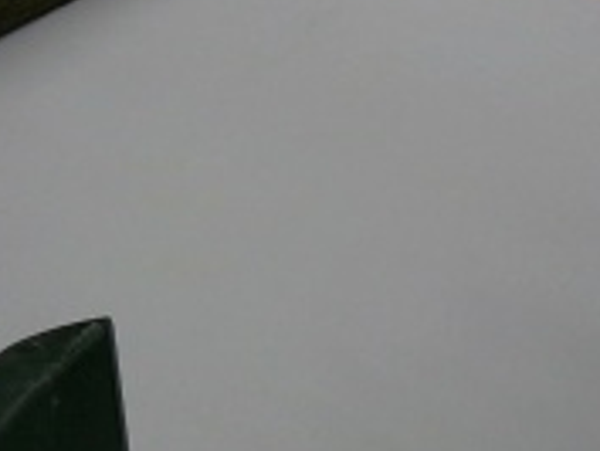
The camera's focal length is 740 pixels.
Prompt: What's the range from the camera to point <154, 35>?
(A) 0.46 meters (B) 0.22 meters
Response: (A) 0.46 meters

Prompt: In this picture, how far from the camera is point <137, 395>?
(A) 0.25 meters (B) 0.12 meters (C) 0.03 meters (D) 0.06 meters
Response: (A) 0.25 meters

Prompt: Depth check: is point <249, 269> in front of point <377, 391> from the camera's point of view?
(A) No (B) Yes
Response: (A) No

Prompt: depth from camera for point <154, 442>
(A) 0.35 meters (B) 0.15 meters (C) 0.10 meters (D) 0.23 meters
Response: (D) 0.23 meters

